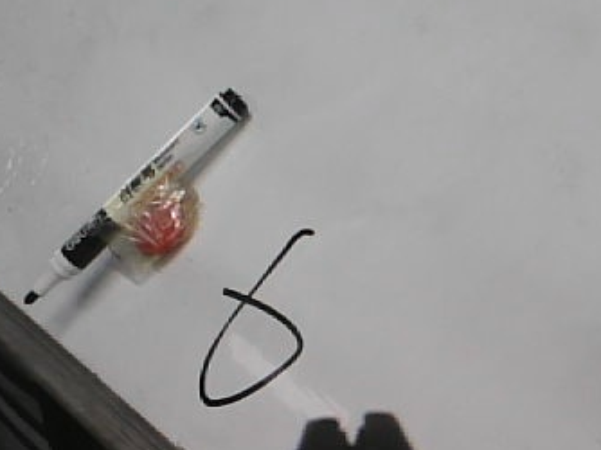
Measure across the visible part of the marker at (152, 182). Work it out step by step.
True size ≈ 14.0 cm
Edge pixels: (27, 303), (240, 97)
Apparent size = sqrt((240 - 27)^2 + (303 - 97)^2) = 296 px
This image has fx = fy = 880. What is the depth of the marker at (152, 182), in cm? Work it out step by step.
Distance = focal length * true size / apparent size = 880 * 14.0 / 296 = 41.6 cm
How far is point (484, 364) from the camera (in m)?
0.31
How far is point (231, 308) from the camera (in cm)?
38.2
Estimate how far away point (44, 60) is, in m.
0.51
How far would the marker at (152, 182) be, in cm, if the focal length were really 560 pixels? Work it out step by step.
Distance = focal length * true size / apparent size = 560 * 14.0 / 296 = 26.5 cm
